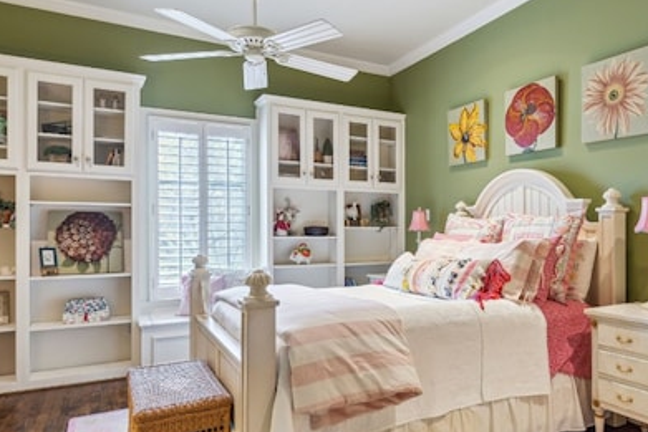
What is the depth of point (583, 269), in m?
3.070
